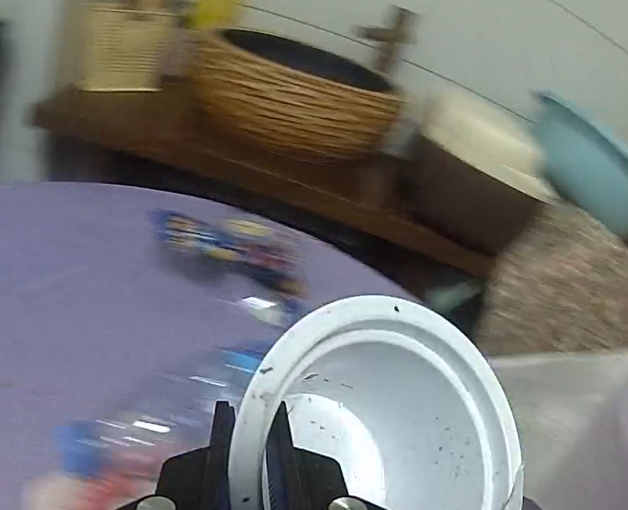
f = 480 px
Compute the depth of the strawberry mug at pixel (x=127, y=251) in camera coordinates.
I can't answer that: there isn't a strawberry mug in the photo.
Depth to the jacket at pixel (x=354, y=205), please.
The camera can't see the jacket from here.
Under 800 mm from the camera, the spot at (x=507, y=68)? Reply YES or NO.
NO
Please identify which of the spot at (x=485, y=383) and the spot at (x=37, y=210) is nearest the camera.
the spot at (x=485, y=383)
